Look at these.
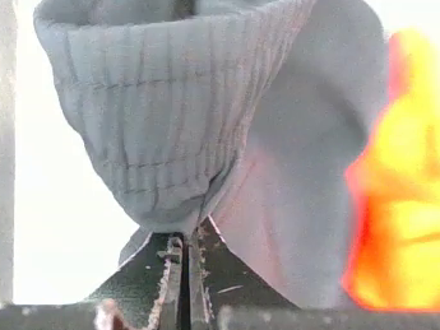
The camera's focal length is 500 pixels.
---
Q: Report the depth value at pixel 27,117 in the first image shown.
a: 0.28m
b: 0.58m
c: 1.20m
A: a
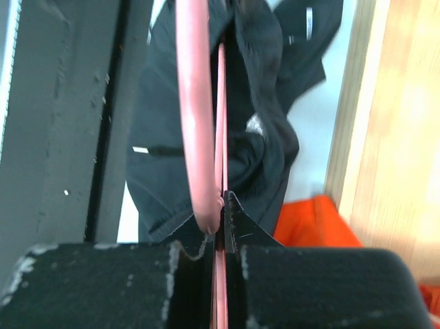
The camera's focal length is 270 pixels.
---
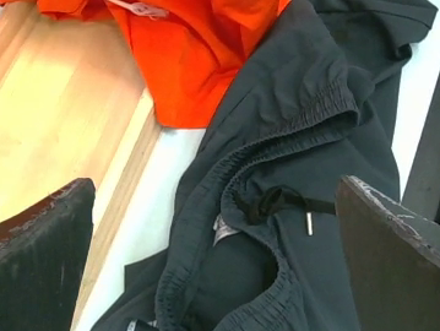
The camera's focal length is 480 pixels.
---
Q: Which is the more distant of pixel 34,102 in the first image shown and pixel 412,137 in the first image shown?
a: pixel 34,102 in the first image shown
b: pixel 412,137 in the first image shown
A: b
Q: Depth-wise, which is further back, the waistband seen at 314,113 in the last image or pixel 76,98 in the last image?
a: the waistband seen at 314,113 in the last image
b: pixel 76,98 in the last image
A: b
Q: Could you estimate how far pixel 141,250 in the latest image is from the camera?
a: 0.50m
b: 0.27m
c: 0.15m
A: a
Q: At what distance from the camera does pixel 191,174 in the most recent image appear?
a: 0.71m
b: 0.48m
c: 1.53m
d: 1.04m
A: b
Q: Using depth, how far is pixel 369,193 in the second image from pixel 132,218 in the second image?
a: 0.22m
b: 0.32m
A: b
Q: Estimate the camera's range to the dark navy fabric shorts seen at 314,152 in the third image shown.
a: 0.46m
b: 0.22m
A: a
